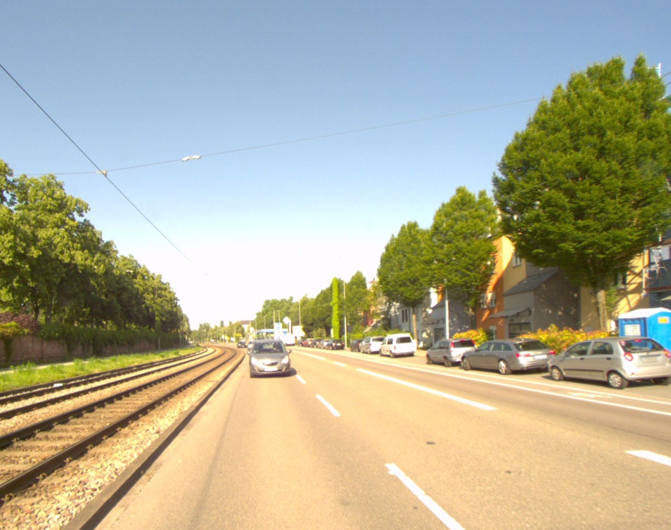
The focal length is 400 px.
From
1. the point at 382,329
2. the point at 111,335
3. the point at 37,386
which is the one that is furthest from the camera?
the point at 382,329

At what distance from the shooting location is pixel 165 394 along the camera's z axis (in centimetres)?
1192

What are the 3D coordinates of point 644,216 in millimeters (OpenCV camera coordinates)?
(11765, -1576, 18663)

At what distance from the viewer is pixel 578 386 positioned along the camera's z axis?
14337mm

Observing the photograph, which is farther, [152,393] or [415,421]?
[152,393]

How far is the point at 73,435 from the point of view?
646 cm

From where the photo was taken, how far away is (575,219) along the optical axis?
19.3m

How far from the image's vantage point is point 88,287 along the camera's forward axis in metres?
44.7

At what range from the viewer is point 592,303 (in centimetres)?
2498

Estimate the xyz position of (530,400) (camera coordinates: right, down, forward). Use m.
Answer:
(4.76, 3.45, 10.50)

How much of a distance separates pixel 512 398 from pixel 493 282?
2489 centimetres

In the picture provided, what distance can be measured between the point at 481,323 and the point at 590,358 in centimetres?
2240

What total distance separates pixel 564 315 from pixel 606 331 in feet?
15.1

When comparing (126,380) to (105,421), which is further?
(126,380)

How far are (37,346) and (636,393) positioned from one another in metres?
30.8

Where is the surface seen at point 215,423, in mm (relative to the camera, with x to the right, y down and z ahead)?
(-2497, 3251, 7557)

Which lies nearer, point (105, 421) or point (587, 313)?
point (105, 421)

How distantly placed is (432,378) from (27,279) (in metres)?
26.7

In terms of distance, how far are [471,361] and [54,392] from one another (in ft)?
59.4

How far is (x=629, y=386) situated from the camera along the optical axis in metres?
13.7

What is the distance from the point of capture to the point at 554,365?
15132 mm

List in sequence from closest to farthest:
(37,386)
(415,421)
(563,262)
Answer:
(415,421) → (37,386) → (563,262)

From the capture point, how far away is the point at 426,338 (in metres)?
44.5
